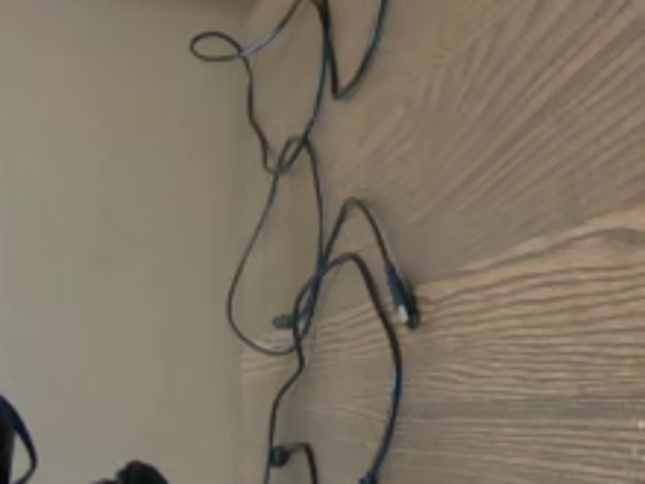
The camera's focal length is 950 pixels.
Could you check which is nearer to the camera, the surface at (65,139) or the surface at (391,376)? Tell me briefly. the surface at (391,376)
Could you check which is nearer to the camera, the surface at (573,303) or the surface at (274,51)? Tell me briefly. the surface at (573,303)
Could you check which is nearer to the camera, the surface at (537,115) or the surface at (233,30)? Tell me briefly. the surface at (537,115)
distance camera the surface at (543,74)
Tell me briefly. Around 447 mm.
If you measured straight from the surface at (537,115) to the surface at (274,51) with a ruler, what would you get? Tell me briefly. Around 554 mm.
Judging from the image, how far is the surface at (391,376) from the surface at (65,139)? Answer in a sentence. They're about 545 mm apart.
